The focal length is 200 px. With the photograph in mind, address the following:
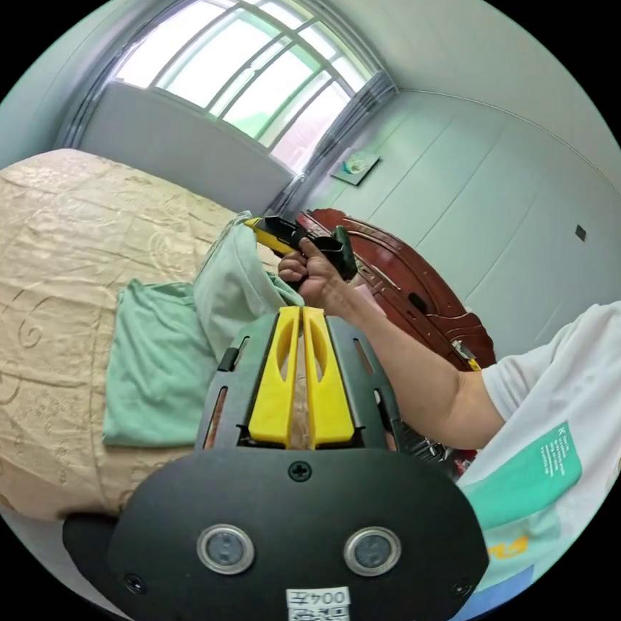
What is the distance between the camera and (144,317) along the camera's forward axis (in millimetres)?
356

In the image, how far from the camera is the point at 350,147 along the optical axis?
7.300 feet

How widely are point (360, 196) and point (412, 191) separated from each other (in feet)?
1.961

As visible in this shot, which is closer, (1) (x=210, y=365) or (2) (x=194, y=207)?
(1) (x=210, y=365)

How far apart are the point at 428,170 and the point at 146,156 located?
9.009 feet

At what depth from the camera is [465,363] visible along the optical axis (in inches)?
44.24

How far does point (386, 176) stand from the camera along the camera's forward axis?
187.0 centimetres

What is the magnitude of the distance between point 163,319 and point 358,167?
2.605 meters

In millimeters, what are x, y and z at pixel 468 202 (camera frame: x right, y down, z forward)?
(1379, -924, 1317)

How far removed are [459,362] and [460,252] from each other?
34.10 inches

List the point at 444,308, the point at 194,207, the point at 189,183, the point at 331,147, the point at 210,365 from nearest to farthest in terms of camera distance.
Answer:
the point at 210,365 → the point at 194,207 → the point at 444,308 → the point at 189,183 → the point at 331,147

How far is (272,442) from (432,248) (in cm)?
189.3

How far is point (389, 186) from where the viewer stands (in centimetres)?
183.8

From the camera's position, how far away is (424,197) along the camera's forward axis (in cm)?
159.3

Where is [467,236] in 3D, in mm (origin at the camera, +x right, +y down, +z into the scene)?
(1291, -606, 1331)

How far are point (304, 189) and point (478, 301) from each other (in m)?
2.403

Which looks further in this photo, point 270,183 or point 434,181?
point 270,183

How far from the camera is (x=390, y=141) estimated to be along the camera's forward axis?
1855 millimetres

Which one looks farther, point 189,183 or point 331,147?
point 331,147

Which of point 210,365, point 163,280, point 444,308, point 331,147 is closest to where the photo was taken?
point 210,365

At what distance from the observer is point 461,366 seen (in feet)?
3.655

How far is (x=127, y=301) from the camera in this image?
33.2 cm

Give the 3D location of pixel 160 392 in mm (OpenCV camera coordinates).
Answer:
(-252, 138, 270)
